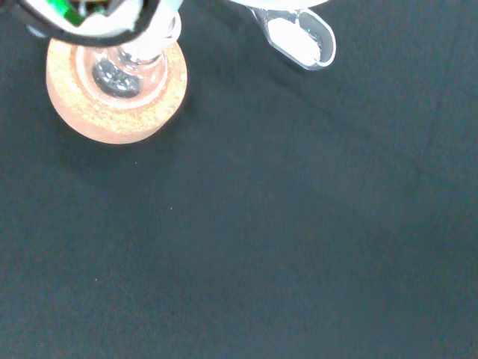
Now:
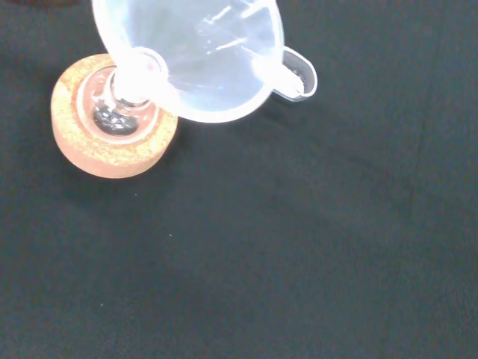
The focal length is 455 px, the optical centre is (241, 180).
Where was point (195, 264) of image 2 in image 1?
[195, 240]
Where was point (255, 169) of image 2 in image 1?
[263, 142]
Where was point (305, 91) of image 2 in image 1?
[322, 60]
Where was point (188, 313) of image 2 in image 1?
[186, 290]
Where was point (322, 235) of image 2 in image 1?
[326, 215]
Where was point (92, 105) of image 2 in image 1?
[93, 61]
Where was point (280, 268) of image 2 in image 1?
[282, 248]
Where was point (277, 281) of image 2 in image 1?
[278, 261]
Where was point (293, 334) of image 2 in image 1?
[291, 315]
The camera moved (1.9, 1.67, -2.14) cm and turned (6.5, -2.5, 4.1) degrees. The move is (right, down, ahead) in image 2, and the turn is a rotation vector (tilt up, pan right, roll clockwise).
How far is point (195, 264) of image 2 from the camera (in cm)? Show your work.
In image 1: (195, 240)
Lens distortion: small
With the camera's turn undone = (195, 240) rotated by (-6.5, 2.5, -4.1) degrees = (221, 296)
Shift in y = 296 - 264 = 32 px
Pixels from centre = 296 - 180 = 116 px
Depth = (focal length * move down - pixels from centre * move ahead) / shift = (455 * 1.67 - 116 * (-2.14)) / 32 = (759.85 - (-248.24)) / 32 = 1008.09 / 32 = 31.5 cm
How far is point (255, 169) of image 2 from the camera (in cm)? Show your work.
In image 1: (263, 142)
Lens distortion: small
With the camera's turn undone = (263, 142) rotated by (-6.5, 2.5, -4.1) degrees = (282, 191)
Shift in x = 282 - 255 = 27 px
Pixels from centre = 282 - 241 = 41 px
Depth = (focal length * move right - pixels from centre * move ahead) / shift = (455 * 1.9 - 41 * (-2.14)) / 27 = (864.5 - (-87.74)) / 27 = 952.24 / 27 = 35.3 cm
